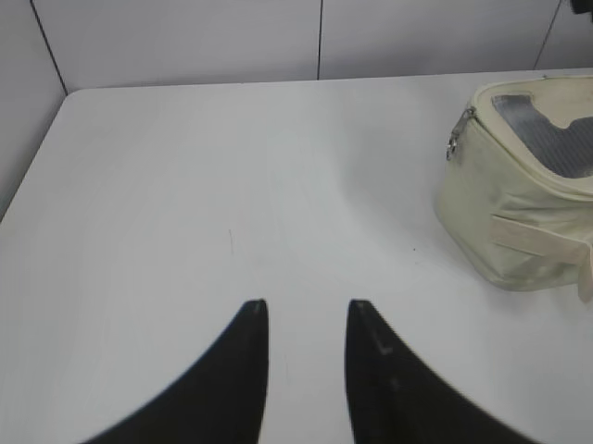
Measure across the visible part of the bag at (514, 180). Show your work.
True span ≈ 19.6 cm
Edge pixels: (514, 81), (514, 290)
Apparent span = 290 - 81 = 209 px
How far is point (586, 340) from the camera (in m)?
0.398
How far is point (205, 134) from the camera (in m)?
0.629
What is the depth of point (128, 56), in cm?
68.6
